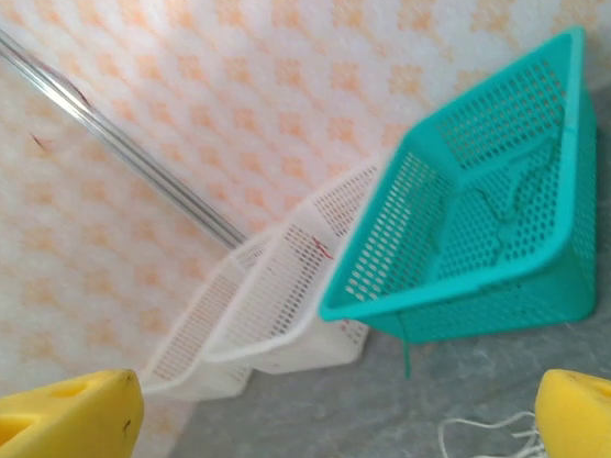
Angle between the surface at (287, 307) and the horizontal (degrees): 77°
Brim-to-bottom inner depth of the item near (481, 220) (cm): 10 centimeters
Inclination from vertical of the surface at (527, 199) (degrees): 89°
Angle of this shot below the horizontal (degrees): 16°
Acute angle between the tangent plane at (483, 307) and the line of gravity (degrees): 15°
